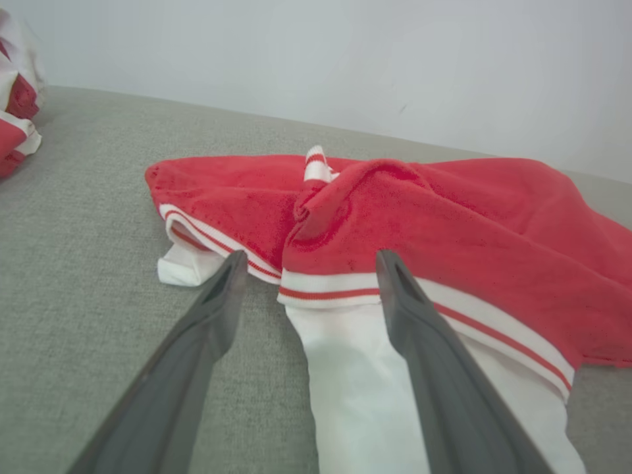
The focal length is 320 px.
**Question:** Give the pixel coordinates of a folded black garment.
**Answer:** This photo doesn't show any folded black garment.

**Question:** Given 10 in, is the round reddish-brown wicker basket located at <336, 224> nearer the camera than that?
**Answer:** This photo doesn't show any round reddish-brown wicker basket.

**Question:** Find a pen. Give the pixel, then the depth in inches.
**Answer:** I don't see any pen in this image.

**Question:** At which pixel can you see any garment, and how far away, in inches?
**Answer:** <347, 369>, 6 in

